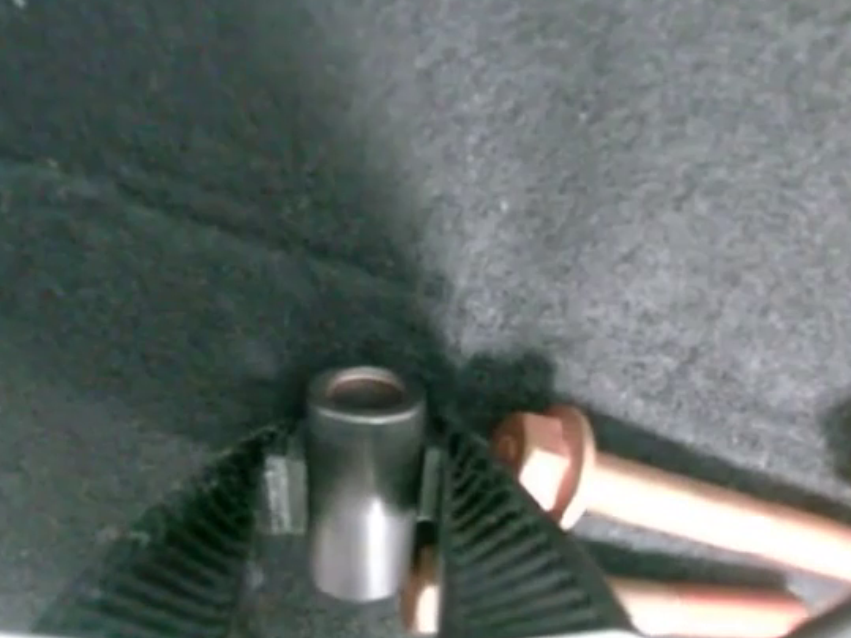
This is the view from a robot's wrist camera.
- the dark sleeve @ x=363, y=490 est. width (mm): 20
- the dark sleeve @ x=363, y=490 end-to-end length (mm): 42
- lens-to-dark sleeve @ x=363, y=490 distance (mm): 119
